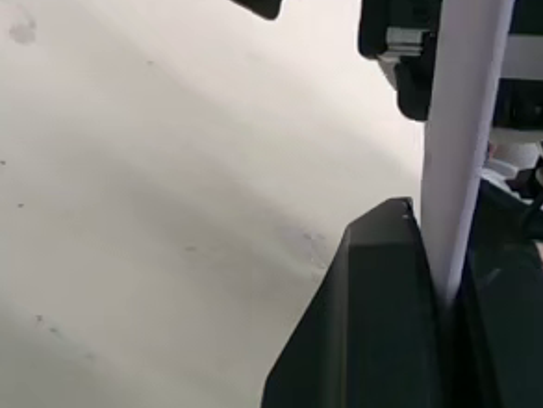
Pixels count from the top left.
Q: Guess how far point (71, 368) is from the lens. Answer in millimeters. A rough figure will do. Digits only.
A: 179
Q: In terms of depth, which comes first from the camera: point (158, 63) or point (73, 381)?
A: point (73, 381)
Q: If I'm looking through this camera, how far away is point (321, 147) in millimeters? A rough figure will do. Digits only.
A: 314
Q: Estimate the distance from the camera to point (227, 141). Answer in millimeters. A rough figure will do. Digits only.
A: 277
